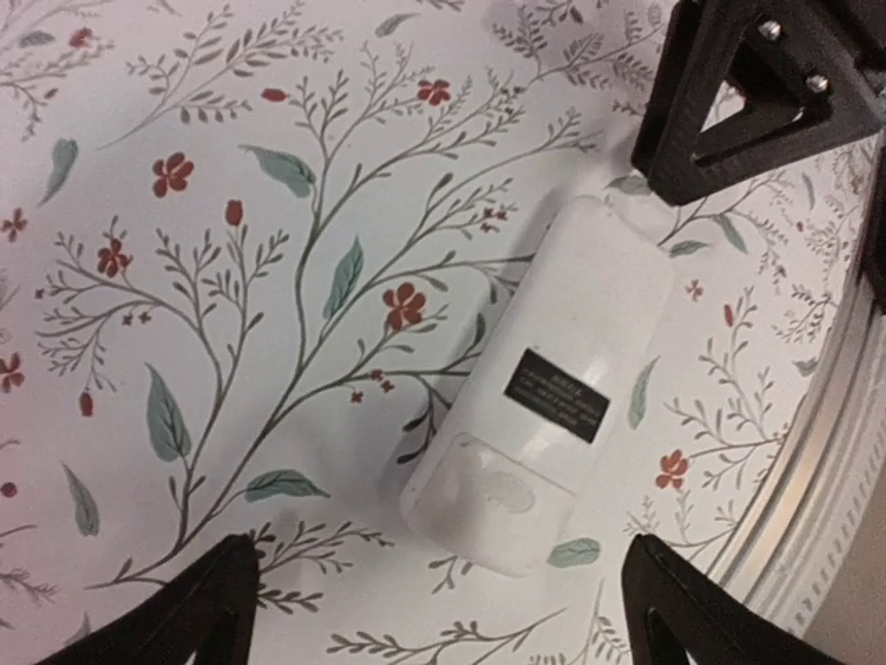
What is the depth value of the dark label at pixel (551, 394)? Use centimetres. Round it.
15

